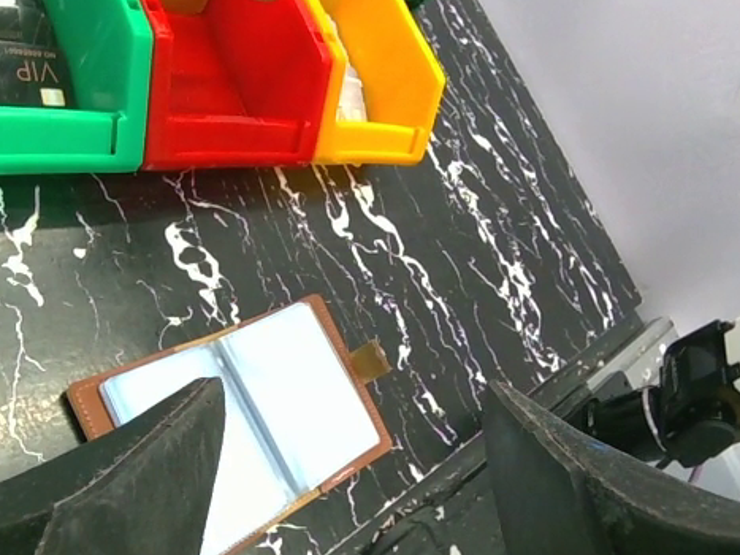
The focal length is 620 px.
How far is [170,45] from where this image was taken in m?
0.304

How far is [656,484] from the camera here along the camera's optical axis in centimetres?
8.5

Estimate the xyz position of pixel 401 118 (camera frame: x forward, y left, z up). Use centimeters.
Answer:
(49.8, -2.5, 12.4)

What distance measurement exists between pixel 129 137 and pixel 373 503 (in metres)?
0.242

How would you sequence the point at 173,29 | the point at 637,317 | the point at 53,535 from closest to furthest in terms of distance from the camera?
1. the point at 53,535
2. the point at 173,29
3. the point at 637,317

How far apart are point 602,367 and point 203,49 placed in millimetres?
467

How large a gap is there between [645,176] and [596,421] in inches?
13.78

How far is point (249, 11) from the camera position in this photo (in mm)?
414

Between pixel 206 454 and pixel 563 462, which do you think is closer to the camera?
pixel 563 462

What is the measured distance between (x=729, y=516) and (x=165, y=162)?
31.3 centimetres

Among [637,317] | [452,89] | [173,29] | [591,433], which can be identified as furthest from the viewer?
[637,317]

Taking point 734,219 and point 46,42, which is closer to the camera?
point 46,42

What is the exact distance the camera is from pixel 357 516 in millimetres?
349

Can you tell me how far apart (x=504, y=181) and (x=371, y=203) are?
0.715 ft

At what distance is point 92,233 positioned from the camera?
0.318 m

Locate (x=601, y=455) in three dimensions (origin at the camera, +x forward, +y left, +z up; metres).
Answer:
(0.096, -0.036, -0.028)

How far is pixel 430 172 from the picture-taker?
560 millimetres

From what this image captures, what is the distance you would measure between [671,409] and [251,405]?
1.092 feet

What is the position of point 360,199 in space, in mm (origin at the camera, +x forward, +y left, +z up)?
(477, 7, 59)

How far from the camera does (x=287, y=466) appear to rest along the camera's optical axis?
0.320m

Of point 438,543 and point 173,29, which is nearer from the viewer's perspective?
point 438,543

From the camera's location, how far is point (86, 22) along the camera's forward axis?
31.4 centimetres

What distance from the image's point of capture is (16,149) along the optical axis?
0.273 m
